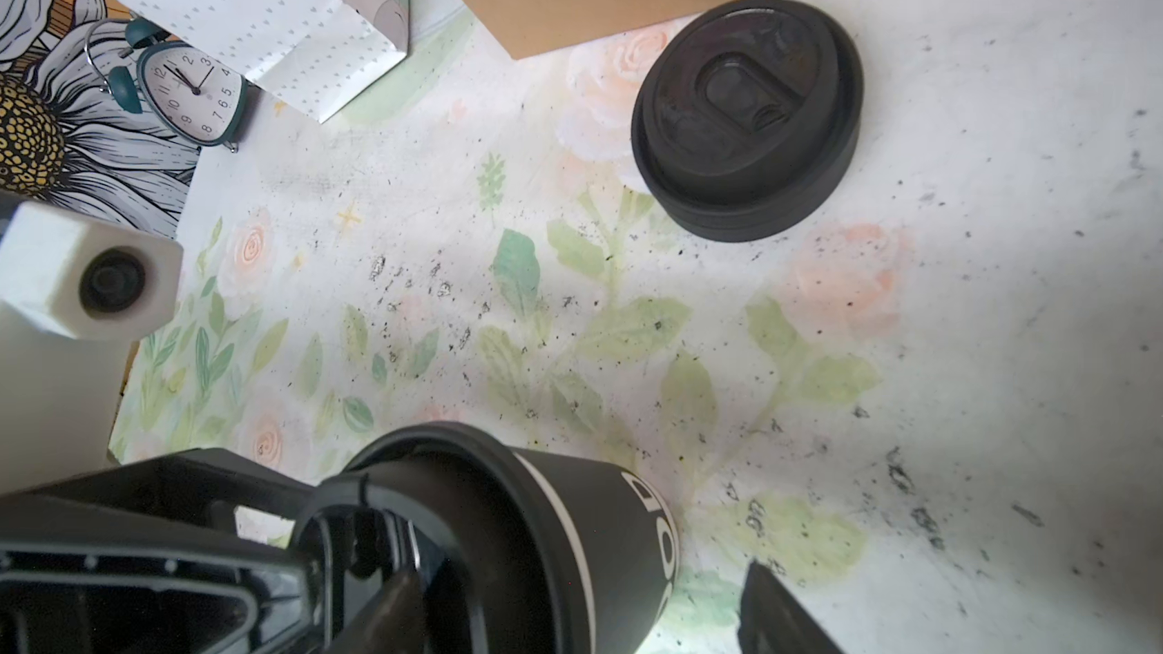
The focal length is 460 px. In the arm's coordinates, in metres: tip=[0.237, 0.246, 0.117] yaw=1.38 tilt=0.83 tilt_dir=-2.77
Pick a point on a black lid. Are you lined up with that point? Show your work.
Black lid: at (748, 101)
Where the gripper would land if lowered straight down: (721, 506)
Gap right in the picture ≈ 0.027 m
Gap up in the picture ≈ 0.143 m
Picture right, in the arm's axes = (cos(yaw), sin(yaw)) = (cos(1.38), sin(1.38)) = (0.190, 0.982)
Picture up, in the arm's axes = (-sin(yaw), cos(yaw)) = (-0.982, 0.190)
Move = gap right · picture right + gap up · picture up = 0.027 · (0.190, 0.982) + 0.143 · (-0.982, 0.190) = (-0.135, 0.054) m
New position = tip + move = (0.237, 0.246) + (-0.135, 0.054) = (0.102, 0.300) m
Distance to move = √((-0.135)² + 0.054²) = 0.145 m
Lined up (within 0.02 m)? 0.145 ≥ 0.02, so no
